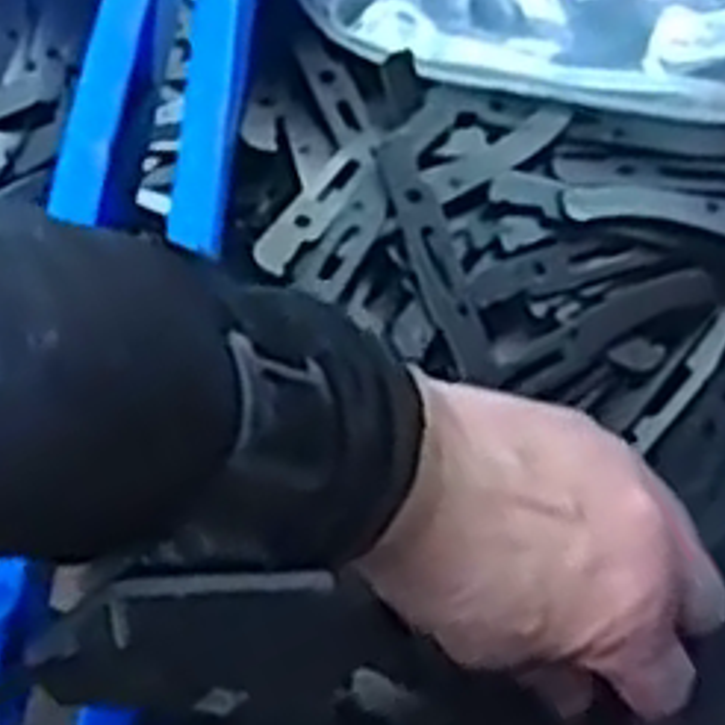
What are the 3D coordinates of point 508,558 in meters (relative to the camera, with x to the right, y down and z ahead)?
(0.039, 0.052, 0.450)

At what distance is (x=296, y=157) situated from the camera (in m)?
0.615

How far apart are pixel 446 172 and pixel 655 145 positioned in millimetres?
81

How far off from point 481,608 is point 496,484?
34mm

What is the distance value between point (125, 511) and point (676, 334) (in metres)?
0.294

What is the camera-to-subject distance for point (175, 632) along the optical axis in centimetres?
34.9

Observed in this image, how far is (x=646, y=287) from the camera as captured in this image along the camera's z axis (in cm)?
59.5

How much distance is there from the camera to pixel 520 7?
0.615m

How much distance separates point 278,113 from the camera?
24.61 inches

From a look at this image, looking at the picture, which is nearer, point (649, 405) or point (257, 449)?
point (257, 449)

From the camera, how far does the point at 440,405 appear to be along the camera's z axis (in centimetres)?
45.3

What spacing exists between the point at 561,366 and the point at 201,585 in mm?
252

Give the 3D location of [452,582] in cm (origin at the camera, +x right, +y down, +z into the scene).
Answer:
(2.4, 5.9, 45.0)

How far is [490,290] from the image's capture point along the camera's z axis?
58.5 centimetres

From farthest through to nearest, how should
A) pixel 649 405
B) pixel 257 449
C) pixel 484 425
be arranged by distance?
pixel 649 405
pixel 484 425
pixel 257 449

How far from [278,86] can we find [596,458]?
0.226 meters

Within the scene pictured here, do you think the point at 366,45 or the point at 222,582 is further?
the point at 366,45

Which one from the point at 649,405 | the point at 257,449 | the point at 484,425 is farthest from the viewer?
the point at 649,405

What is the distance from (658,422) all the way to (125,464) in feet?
0.938

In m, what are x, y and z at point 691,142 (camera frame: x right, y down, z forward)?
(0.120, -0.081, 0.623)

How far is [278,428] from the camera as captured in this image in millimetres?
360

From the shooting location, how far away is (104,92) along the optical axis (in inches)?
19.70
